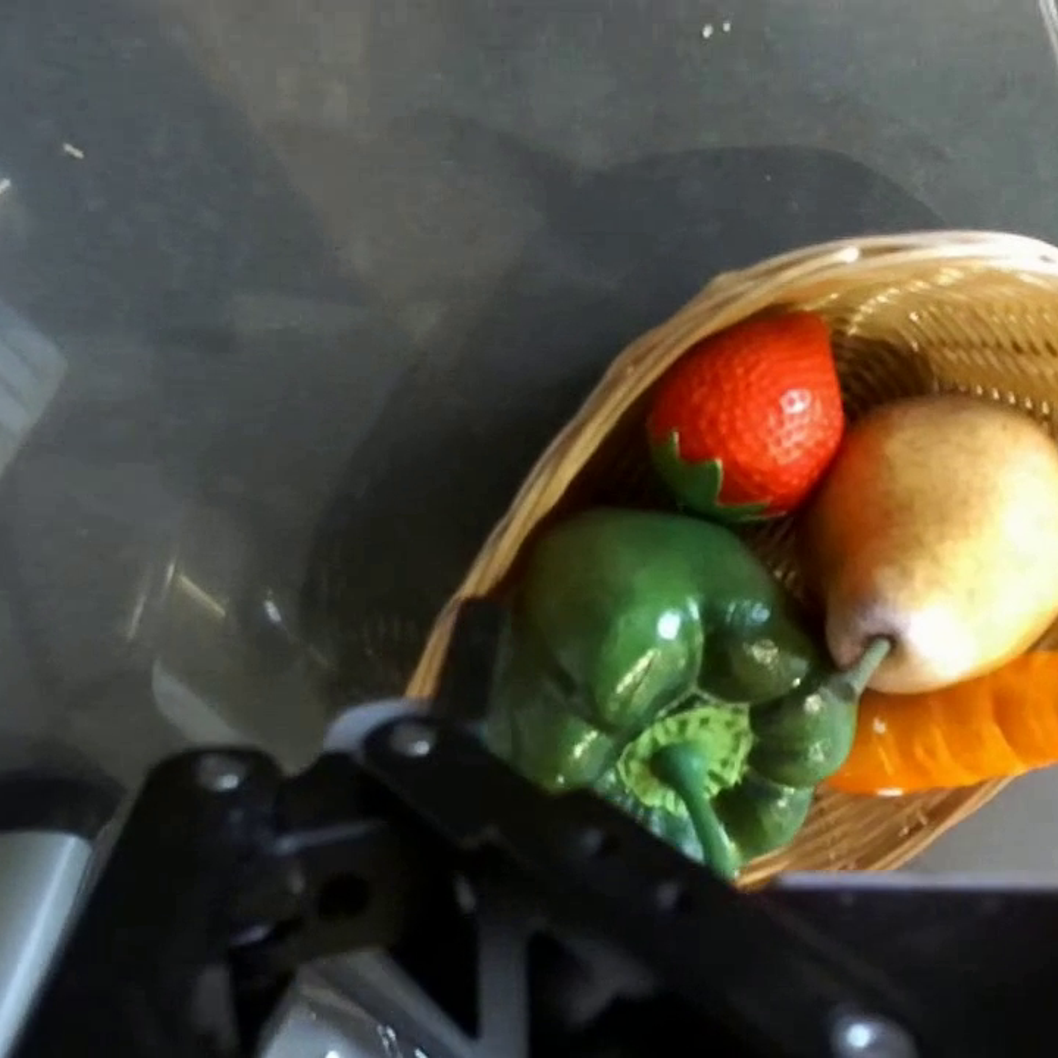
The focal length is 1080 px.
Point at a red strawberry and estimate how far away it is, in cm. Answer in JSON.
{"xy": [745, 420], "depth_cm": 22.8}
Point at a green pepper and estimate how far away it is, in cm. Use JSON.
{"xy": [673, 700], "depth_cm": 22.4}
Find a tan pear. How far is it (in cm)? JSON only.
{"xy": [941, 516], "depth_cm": 21.8}
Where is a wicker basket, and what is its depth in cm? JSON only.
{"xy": [967, 310], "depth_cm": 24.0}
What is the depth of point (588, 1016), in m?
0.09
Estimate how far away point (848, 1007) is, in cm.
7.1
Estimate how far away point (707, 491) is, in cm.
23.8
